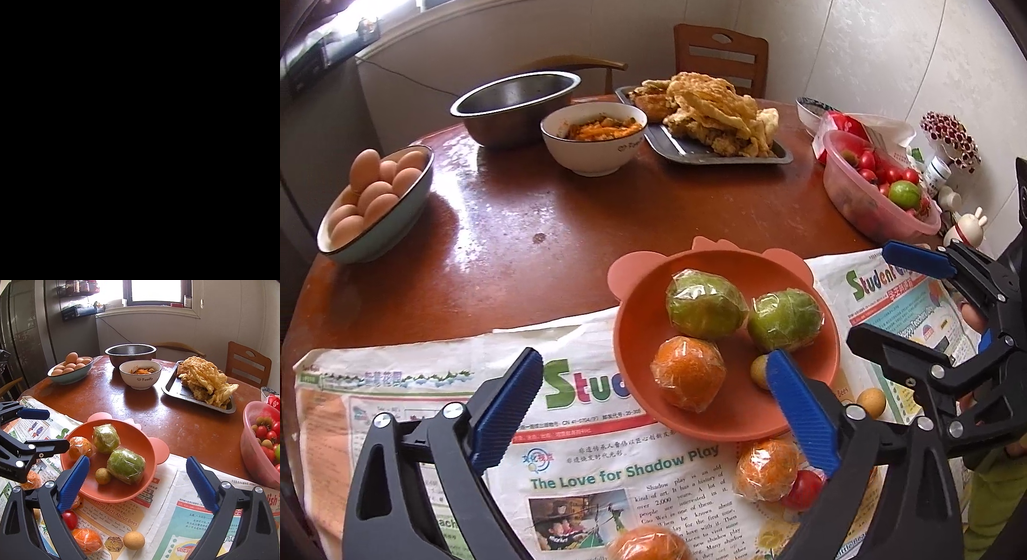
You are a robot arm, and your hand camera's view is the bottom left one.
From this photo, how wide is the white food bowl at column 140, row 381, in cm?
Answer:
9.9 cm
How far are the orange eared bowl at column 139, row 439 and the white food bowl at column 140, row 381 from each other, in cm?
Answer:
16.0 cm
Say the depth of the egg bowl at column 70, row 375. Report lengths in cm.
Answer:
36.5 cm
